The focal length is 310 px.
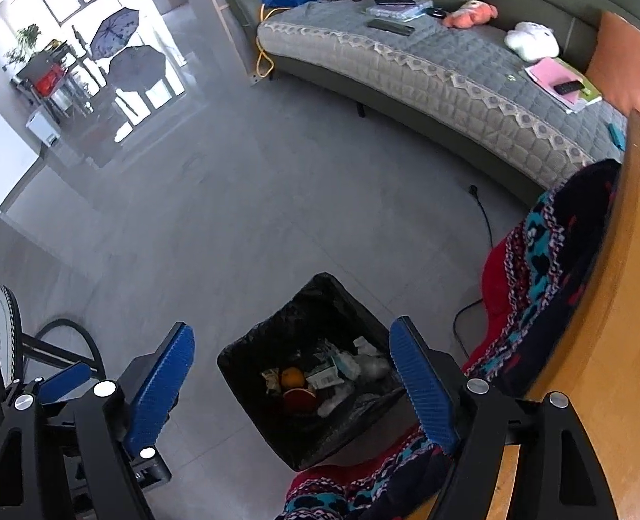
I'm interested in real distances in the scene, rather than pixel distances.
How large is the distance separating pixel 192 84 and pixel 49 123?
168.3 centimetres

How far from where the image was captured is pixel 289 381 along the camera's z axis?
2.575 ft

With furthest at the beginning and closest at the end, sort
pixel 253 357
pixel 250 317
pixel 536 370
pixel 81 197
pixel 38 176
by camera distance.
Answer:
pixel 38 176
pixel 81 197
pixel 250 317
pixel 253 357
pixel 536 370

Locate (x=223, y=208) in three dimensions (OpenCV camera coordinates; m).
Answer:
(-0.377, -0.199, 1.162)

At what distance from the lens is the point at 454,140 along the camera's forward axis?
0.836m

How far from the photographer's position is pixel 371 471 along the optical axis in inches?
20.87

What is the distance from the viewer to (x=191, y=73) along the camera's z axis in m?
1.894

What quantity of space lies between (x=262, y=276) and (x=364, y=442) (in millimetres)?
597

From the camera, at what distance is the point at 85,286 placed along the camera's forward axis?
1.129 metres

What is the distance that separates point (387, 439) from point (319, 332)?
0.343m

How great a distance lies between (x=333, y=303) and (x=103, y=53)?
4.230 meters

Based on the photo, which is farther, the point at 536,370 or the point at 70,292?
the point at 70,292

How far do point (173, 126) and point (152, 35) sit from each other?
2919 millimetres

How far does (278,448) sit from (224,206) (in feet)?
2.969

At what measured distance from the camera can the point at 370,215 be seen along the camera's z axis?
3.362ft

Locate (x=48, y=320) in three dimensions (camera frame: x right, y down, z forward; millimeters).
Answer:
(-1339, 330, 1088)

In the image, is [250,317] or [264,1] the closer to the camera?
[250,317]

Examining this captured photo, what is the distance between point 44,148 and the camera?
200.3 centimetres

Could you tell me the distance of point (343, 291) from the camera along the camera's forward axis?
0.684 m

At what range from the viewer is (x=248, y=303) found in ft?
3.157

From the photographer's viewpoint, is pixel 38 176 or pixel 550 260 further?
pixel 38 176

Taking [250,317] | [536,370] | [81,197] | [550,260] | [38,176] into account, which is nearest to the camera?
[536,370]

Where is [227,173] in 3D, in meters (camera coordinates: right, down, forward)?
(-0.392, -0.367, 1.250)
